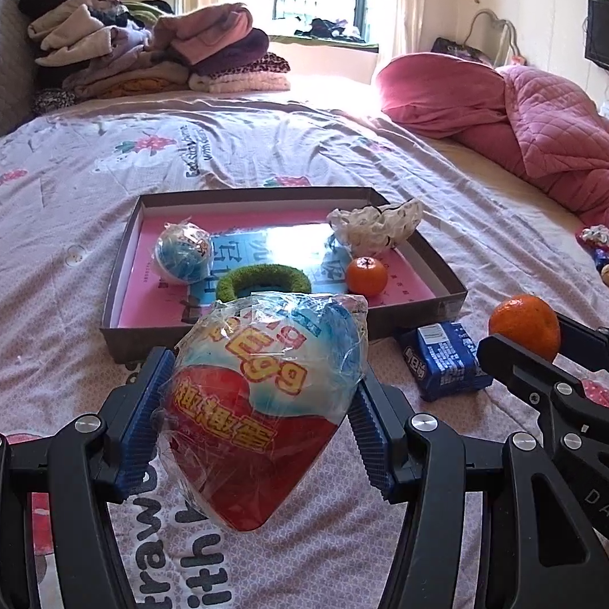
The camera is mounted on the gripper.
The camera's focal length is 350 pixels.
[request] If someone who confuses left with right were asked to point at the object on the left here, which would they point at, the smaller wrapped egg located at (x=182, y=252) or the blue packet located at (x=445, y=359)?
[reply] the blue packet
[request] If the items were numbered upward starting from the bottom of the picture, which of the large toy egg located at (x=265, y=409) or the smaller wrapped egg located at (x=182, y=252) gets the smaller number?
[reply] the large toy egg
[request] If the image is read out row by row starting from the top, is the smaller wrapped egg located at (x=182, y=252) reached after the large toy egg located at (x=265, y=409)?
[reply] no
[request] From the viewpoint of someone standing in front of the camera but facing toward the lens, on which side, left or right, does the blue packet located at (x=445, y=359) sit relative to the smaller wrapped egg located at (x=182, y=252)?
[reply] left
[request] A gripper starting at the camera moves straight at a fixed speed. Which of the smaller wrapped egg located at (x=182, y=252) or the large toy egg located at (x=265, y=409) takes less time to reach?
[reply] the large toy egg
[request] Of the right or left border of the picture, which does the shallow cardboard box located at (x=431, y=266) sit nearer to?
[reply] right
